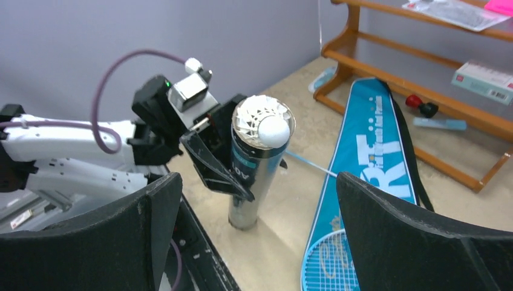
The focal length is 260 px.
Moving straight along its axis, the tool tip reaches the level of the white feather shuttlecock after 10.2 cm.
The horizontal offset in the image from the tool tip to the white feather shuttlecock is 0.3 cm right.
